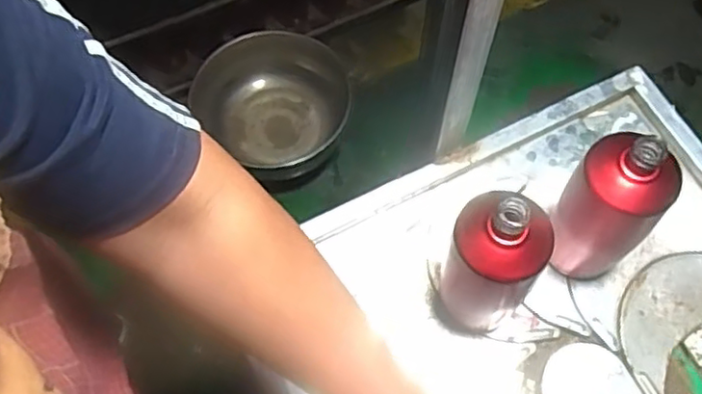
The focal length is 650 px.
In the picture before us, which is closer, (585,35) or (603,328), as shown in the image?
(603,328)

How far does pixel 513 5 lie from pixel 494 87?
237 millimetres

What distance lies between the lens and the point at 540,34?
1.685 meters

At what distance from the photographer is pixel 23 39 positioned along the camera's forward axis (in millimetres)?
270

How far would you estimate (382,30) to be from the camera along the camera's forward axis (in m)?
1.666

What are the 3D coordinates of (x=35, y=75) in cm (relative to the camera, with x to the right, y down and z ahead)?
(-13.1, -5.0, 27.5)

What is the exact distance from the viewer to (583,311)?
0.659m

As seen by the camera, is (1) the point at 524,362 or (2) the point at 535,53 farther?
(2) the point at 535,53

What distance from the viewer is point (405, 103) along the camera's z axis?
1.530 m

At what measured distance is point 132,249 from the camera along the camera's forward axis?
0.365 meters

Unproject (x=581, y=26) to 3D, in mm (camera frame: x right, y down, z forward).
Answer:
(604, -447, 1698)

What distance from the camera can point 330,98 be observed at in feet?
4.730

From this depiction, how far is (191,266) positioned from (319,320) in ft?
0.268

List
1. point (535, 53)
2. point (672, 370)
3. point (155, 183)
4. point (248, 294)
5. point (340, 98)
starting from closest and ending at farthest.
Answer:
point (155, 183)
point (248, 294)
point (672, 370)
point (340, 98)
point (535, 53)

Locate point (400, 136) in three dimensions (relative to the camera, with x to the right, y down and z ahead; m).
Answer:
(0.116, -0.143, 1.534)

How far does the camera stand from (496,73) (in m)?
1.631

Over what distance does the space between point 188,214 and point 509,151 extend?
469 millimetres

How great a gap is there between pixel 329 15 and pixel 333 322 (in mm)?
1263

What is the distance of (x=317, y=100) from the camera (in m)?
1.451

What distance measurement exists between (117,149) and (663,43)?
1.707 metres

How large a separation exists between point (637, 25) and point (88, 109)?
1.720 meters

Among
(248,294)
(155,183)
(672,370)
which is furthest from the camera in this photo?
(672,370)

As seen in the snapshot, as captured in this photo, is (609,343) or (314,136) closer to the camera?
(609,343)
